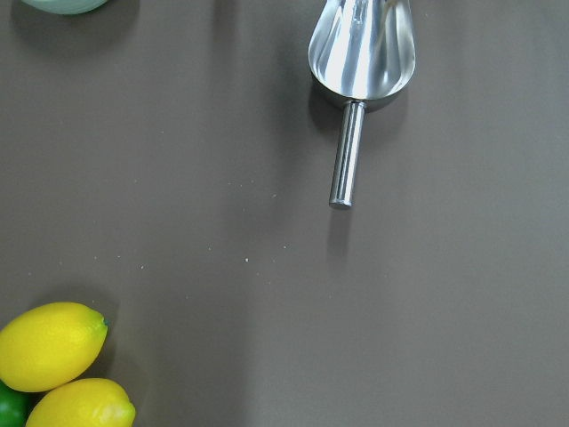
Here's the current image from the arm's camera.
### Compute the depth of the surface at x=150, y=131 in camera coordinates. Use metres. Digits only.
0.40

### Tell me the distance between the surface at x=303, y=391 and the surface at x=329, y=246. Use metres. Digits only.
0.13

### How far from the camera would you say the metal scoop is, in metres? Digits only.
0.39

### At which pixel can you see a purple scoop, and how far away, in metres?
No purple scoop visible

